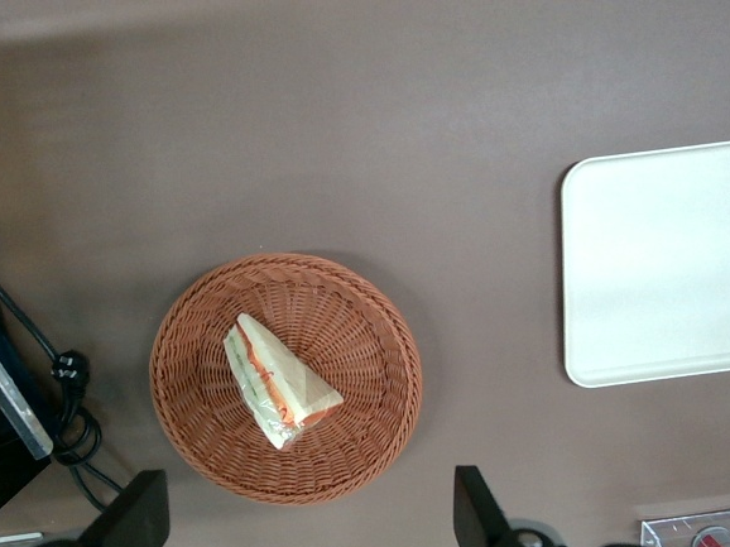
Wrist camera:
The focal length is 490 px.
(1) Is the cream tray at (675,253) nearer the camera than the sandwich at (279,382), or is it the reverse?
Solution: sandwich
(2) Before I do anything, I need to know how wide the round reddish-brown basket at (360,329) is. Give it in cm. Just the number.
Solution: 29.1
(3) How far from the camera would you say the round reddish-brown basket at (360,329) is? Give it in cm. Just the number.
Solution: 55.5
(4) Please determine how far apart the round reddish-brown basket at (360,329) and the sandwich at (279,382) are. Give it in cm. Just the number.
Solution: 11.9
